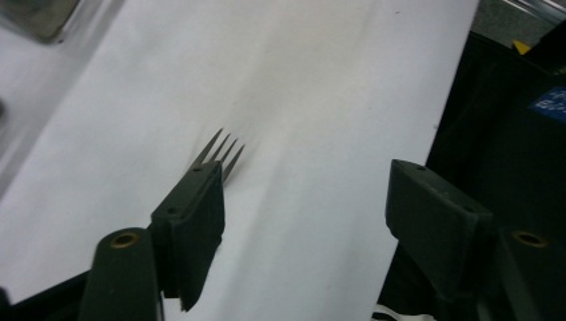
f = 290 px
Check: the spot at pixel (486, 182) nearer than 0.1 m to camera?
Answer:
no
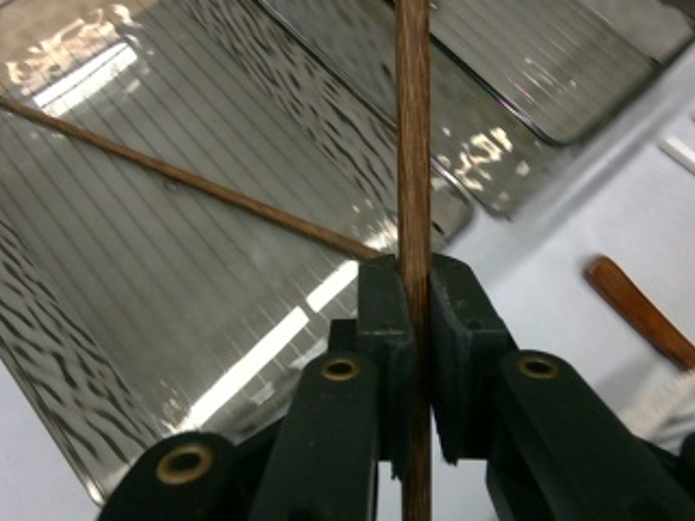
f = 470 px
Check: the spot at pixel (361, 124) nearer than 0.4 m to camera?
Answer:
yes
